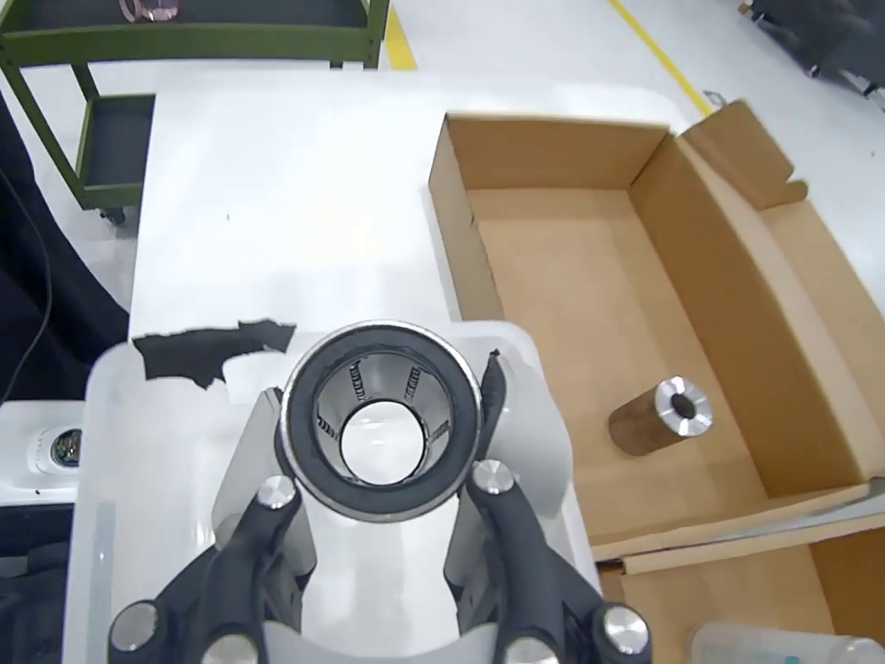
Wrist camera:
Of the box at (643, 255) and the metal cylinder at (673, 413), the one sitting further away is the box.
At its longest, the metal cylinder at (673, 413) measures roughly 0.063 m.
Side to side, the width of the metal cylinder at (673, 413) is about 0.037 m.
